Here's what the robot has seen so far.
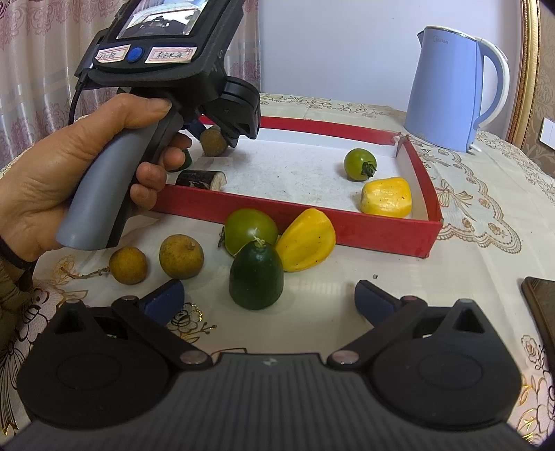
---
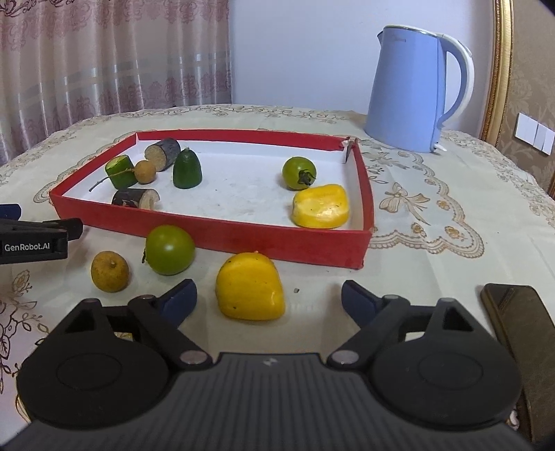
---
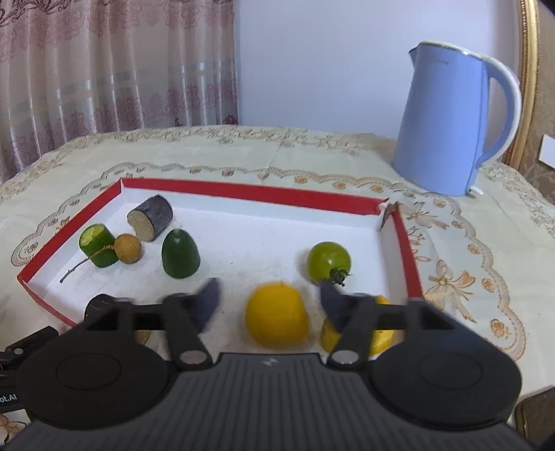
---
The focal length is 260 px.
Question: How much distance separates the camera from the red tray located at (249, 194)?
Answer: ~26.0cm.

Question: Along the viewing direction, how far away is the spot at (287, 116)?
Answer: ~115.2cm.

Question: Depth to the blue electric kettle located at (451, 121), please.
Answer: ~28.2cm.

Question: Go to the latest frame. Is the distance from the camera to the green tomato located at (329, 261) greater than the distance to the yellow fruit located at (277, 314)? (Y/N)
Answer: Y.

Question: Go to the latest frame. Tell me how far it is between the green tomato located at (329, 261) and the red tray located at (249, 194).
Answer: ~11.6cm.

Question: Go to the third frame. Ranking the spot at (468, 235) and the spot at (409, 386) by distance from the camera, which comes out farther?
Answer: The spot at (468, 235).

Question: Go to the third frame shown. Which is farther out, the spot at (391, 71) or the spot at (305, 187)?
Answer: The spot at (391, 71).

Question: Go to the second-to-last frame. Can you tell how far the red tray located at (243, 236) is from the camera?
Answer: ~17.2cm.

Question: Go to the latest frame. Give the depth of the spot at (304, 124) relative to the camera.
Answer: ~113.1cm.

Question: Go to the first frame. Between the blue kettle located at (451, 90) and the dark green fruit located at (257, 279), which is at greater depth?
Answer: The blue kettle.

